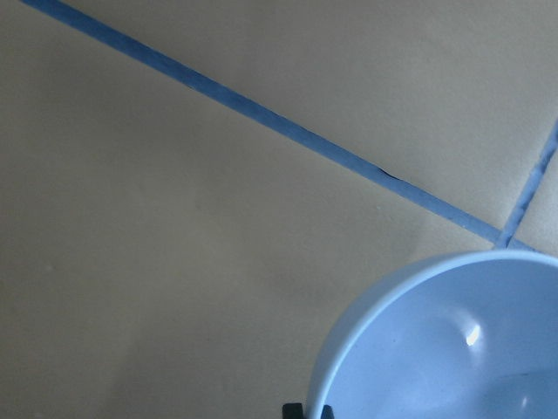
From the camera, how far is the surface at (495,52) (m)? Format: JSON -> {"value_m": 0.265}
How far is the surface at (123,182) from where the picture was taken (m)? Format: JSON -> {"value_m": 0.239}
What is the distance between the camera and the surface at (122,49) (m)? Format: JSON -> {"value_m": 0.231}
